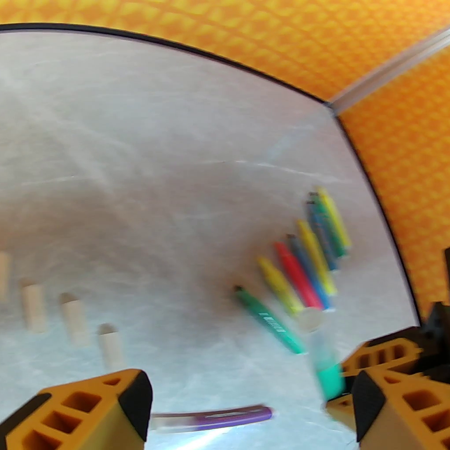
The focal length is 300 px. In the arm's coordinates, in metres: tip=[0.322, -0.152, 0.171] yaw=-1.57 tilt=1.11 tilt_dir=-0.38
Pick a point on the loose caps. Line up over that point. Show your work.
Loose caps: pixel (33, 307)
Spot straight below the gripper: (109, 371)
Offset right in the image ≈ -0.072 m
Offset up in the image ≈ 0.036 m
Image right, in the arm's axes = (cos(yaw), sin(yaw)) = (cos(-1.57), sin(-1.57)) = (0.001, -1.000)
Image up, in the arm's axes = (-sin(yaw), cos(yaw)) = (1.000, 0.001)
Move = offset right × image right + offset up × image up = -0.072 × (0.001, -1.000) + 0.036 × (1.000, 0.001) = (0.036, 0.072) m
Goal = tip + move = (0.322, -0.152) + (0.036, 0.072) = (0.358, -0.080) m
Distance to move = √(0.036² + 0.072²) = 0.080 m
Lined up already (within 0.02 m)? 0.080 ≥ 0.02, so no
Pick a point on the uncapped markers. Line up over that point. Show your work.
Uncapped markers: pixel (313, 263)
Spot straight below the gripper: (109, 371)
Offset right in the image ≈ 0.261 m
Offset up in the image ≈ 0.162 m
Image right, in the arm's axes = (cos(yaw), sin(yaw)) = (cos(-1.57), sin(-1.57)) = (0.001, -1.000)
Image up, in the arm's axes = (-sin(yaw), cos(yaw)) = (1.000, 0.001)
Move = offset right × image right + offset up × image up = 0.261 × (0.001, -1.000) + 0.162 × (1.000, 0.001) = (0.162, -0.261) m
Goal = tip + move = (0.322, -0.152) + (0.162, -0.261) = (0.484, -0.413) m
Distance to move = √(0.162² + (-0.261)²) = 0.307 m
Lined up already (within 0.02 m)? 0.307 ≥ 0.02, so no
